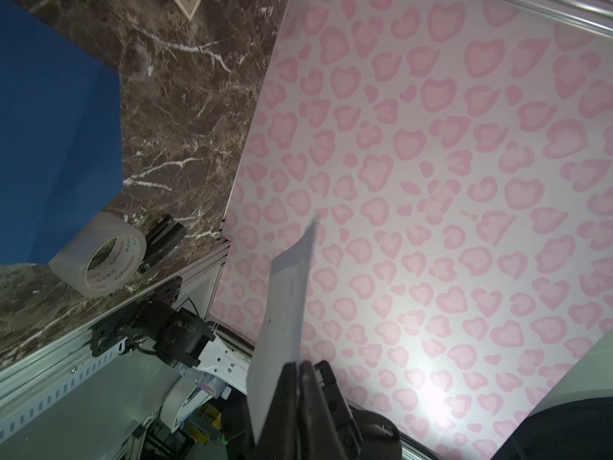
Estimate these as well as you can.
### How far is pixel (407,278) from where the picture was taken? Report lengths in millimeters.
~686 mm

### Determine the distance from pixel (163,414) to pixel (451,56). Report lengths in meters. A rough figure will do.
~1.21 m

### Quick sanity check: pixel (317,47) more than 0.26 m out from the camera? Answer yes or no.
Yes

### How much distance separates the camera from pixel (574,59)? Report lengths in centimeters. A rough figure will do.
~50 cm

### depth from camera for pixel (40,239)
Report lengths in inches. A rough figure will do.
~11 in

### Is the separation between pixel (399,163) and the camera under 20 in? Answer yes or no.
No

